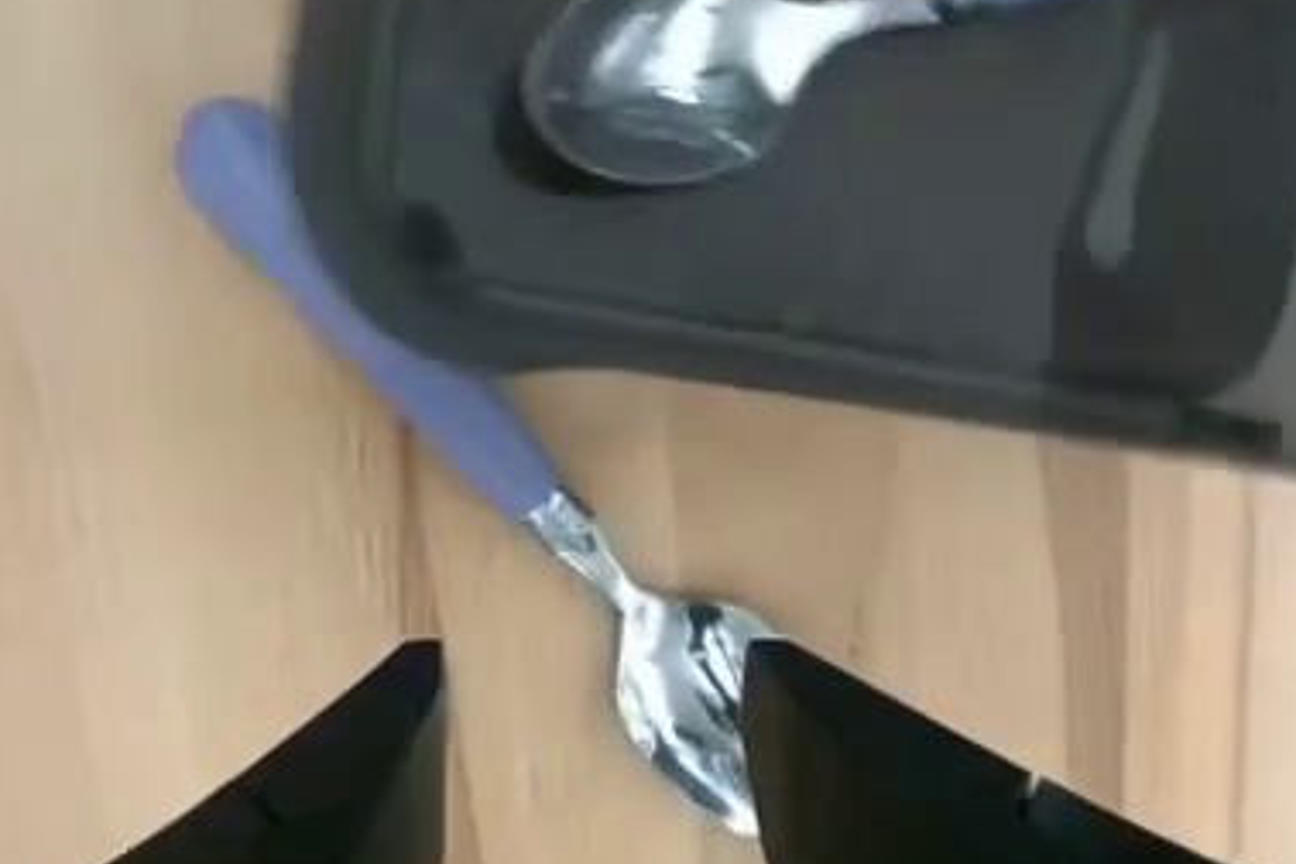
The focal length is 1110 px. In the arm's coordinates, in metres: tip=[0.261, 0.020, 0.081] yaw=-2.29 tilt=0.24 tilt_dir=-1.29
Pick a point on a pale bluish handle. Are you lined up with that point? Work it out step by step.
Pale bluish handle: pixel (444, 430)
Where the gripper would land: (504, 513)
Error right in the image ~ -0.010 m
Error up in the image ~ 0.015 m
Image right, in the arm's axes = (cos(yaw), sin(yaw)) = (cos(-2.29), sin(-2.29)) = (-0.659, -0.752)
Image up, in the arm's axes = (-sin(yaw), cos(yaw)) = (0.752, -0.659)
Move = error right * image right + error up * image up = -0.010 * (-0.659, -0.752) + 0.015 * (0.752, -0.659) = (0.018, -0.002) m
Target = tip + move = (0.261, 0.020) + (0.018, -0.002) = (0.279, 0.018) m
Length of the move = sqrt(0.018**2 + (-0.002)**2) = 0.018 m
Lined up (within 0.02 m)? 0.018 < 0.02, so yes
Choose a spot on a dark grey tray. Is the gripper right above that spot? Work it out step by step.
Dark grey tray: pixel (858, 245)
Where the gripper would land: (504, 513)
Error right in the image ~ 0.065 m
Error up in the image ~ 0.047 m
Image right, in the arm's axes = (cos(yaw), sin(yaw)) = (cos(-2.29), sin(-2.29)) = (-0.659, -0.752)
Image up, in the arm's axes = (-sin(yaw), cos(yaw)) = (0.752, -0.659)
Move = error right * image right + error up * image up = 0.065 * (-0.659, -0.752) + 0.047 * (0.752, -0.659) = (-0.007, -0.080) m
Target = tip + move = (0.261, 0.020) + (-0.007, -0.080) = (0.254, -0.060) m
Length of the move = sqrt((-0.007)**2 + (-0.080)**2) = 0.080 m
Lined up (within 0.02 m)? 0.080 >= 0.02, so no
